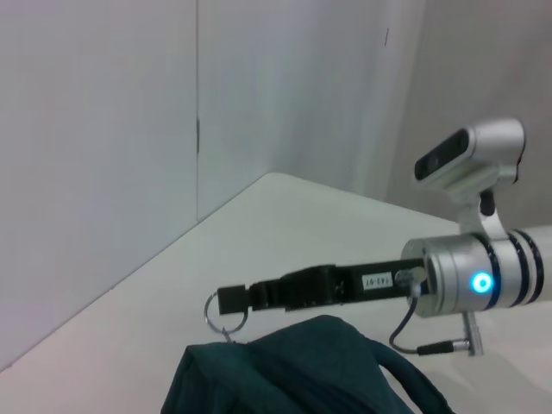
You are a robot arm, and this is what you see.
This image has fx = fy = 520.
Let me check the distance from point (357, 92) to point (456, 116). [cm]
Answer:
~55.6 centimetres
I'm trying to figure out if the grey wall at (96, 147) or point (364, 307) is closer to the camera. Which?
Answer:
the grey wall at (96, 147)
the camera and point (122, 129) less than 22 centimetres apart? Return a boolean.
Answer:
false
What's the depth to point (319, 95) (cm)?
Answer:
~95.8 centimetres
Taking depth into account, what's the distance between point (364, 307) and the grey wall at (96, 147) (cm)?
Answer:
~33.6 centimetres
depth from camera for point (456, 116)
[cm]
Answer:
~157.1 centimetres
